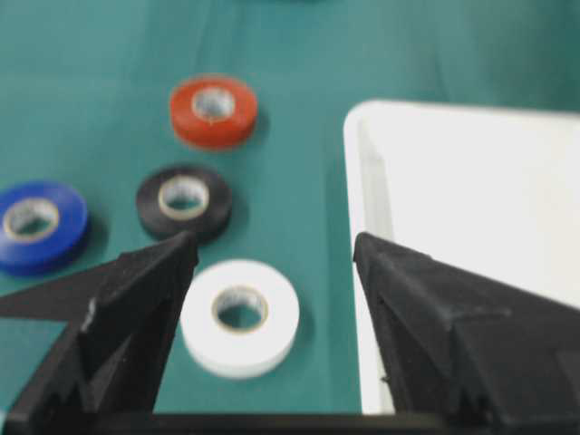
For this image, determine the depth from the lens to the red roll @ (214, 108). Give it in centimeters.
51.4cm.
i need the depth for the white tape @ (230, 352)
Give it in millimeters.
356mm.
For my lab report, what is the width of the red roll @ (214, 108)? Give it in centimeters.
7.2cm.
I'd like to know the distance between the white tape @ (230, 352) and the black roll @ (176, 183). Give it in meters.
0.147m.
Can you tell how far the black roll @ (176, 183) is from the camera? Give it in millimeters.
442mm.
